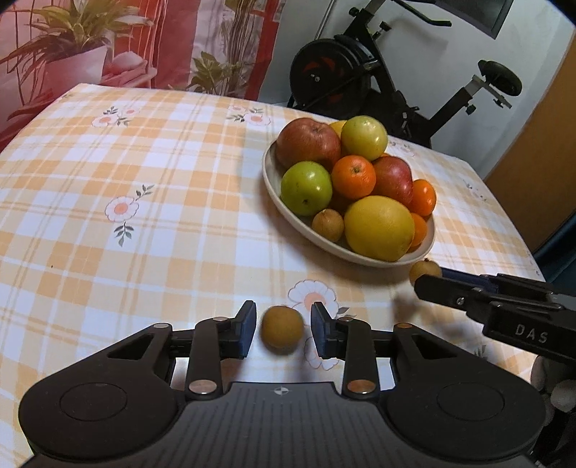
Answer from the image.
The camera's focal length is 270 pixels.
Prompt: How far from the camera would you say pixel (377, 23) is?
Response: 868 mm

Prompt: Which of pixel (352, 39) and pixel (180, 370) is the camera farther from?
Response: pixel (352, 39)

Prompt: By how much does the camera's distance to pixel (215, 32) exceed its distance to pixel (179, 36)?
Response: 78 mm

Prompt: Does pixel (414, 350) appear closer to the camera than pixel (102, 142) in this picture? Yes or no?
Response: yes

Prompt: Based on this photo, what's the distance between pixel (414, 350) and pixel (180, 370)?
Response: 126 mm

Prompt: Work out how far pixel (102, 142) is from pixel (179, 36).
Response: 464 mm

